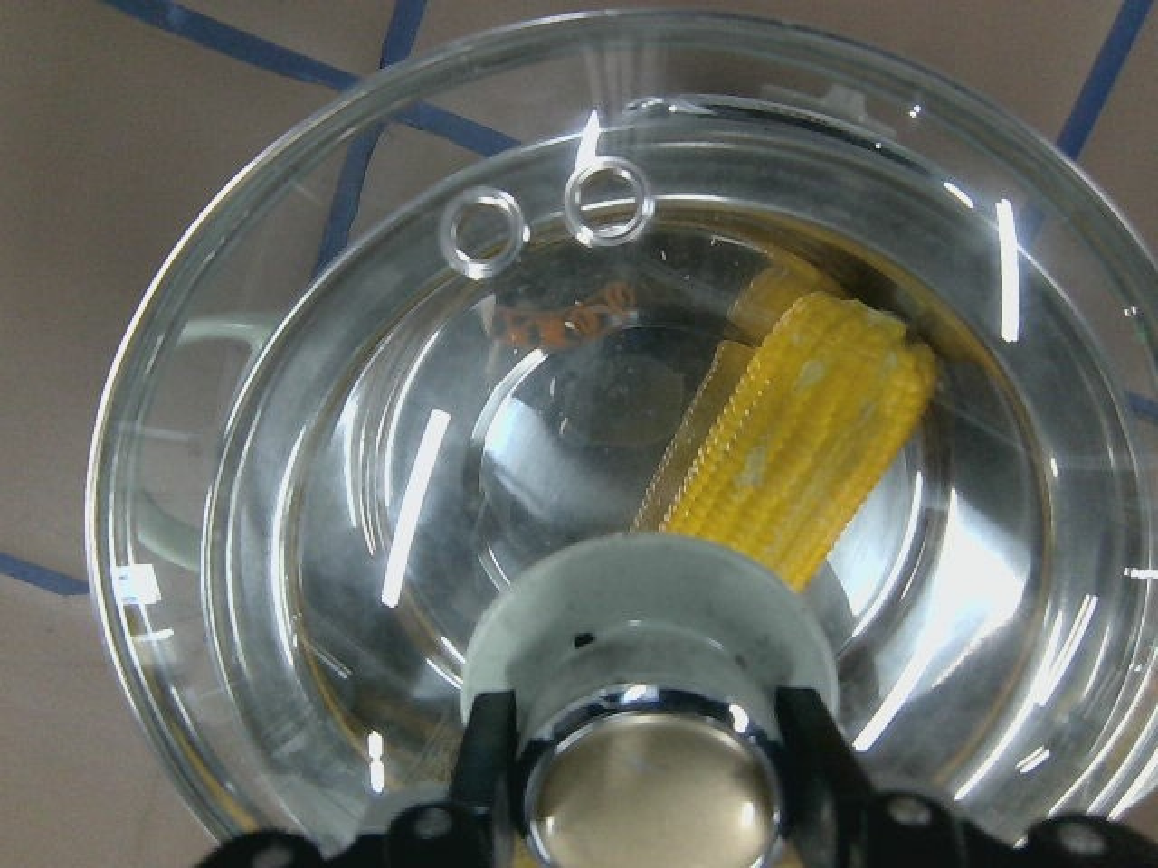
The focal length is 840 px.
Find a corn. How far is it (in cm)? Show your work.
Pixel: (835, 389)
Opposite edges: (731, 396), (876, 481)
Apparent size = sqrt((876 - 731)^2 + (481 - 396)^2) = 168 px
Actual size ≈ 4.9 cm
Depth = focal length * actual size / apparent size = 840 * 4.9 / 168 = 24.5 cm
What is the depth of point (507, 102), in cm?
30.6
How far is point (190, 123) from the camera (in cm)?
31.2
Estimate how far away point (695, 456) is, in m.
0.288
